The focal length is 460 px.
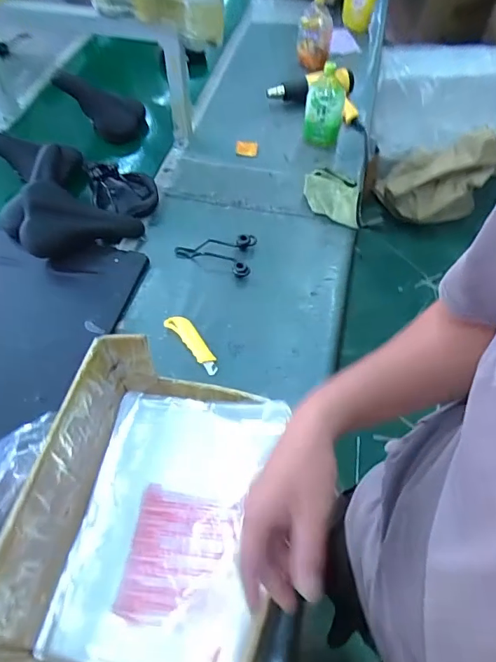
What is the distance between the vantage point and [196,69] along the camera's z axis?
5.110 feet

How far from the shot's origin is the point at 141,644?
595 millimetres

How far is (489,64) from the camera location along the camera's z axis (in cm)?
207.2

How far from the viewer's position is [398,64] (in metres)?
2.074

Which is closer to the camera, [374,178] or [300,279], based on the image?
[300,279]

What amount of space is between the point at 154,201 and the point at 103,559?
0.791 metres

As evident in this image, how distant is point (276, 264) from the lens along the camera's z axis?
3.358 ft

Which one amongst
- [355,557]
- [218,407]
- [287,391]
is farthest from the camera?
[287,391]

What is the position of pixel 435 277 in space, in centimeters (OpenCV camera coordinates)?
(75.1, -21.5, 183.7)

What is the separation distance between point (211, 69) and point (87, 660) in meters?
1.710

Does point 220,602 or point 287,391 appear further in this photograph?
point 287,391

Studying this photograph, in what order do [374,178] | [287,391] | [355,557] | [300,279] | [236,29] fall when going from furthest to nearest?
[374,178] > [236,29] > [300,279] > [287,391] > [355,557]

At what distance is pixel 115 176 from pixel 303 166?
1.559ft

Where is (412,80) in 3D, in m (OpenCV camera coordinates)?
(0.722, -1.092, 2.006)

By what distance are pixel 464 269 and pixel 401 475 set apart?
20.5 cm

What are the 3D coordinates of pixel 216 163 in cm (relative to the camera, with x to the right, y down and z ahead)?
(-8.6, -46.3, 126.6)

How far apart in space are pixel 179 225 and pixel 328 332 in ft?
1.515

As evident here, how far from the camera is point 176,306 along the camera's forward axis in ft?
3.242

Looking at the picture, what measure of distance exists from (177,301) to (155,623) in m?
0.590

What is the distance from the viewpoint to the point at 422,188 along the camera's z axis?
1.870 metres

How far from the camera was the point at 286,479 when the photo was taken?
39.2 cm

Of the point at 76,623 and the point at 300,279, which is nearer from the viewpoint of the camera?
the point at 76,623

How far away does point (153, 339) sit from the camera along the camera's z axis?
0.920m
